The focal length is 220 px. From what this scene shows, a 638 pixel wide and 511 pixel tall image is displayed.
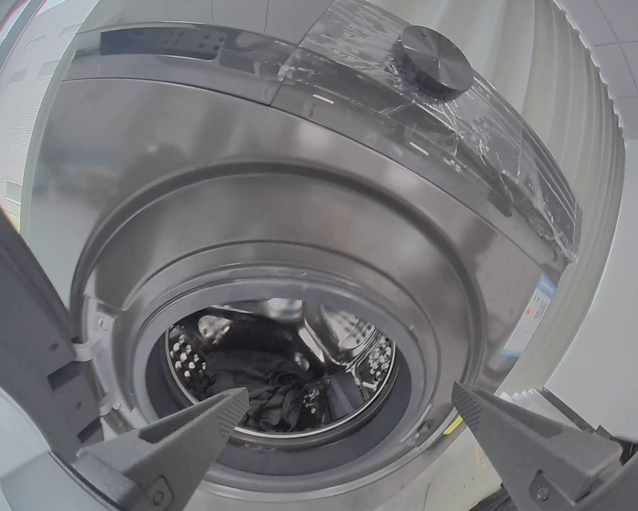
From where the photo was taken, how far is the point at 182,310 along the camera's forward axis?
0.478 feet

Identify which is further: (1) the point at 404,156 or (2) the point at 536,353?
(2) the point at 536,353

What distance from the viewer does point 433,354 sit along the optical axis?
186 mm

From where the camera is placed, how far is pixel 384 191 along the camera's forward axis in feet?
0.449

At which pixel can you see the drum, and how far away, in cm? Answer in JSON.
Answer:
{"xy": [349, 392], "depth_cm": 42.4}

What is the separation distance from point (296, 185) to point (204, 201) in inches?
2.36

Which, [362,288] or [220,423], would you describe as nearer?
[220,423]

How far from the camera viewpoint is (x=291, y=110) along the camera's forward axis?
118 mm

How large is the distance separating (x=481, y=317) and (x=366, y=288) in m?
0.129

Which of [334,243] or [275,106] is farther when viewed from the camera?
[334,243]

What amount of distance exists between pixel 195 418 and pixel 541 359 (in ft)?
6.663

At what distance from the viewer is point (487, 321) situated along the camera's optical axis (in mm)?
175

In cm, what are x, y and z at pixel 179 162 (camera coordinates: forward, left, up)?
(12.2, 8.8, 5.9)

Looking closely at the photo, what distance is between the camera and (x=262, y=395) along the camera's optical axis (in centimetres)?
36.3

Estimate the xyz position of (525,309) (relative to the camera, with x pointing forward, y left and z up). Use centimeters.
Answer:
(17.9, -23.5, -5.6)

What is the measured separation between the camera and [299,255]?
15.0cm

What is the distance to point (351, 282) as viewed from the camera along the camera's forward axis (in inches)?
6.16

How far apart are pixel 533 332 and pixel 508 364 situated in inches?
2.20
